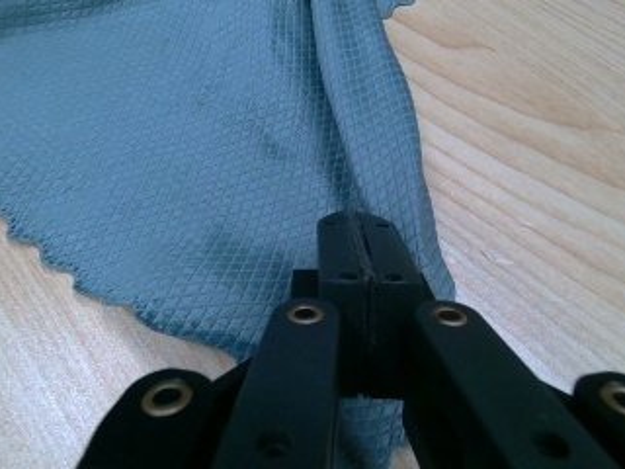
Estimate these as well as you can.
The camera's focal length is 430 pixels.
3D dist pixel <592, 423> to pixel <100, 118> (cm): 13.3
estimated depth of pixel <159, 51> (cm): 14.3
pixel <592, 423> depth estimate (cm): 5.4
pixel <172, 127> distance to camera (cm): 12.2
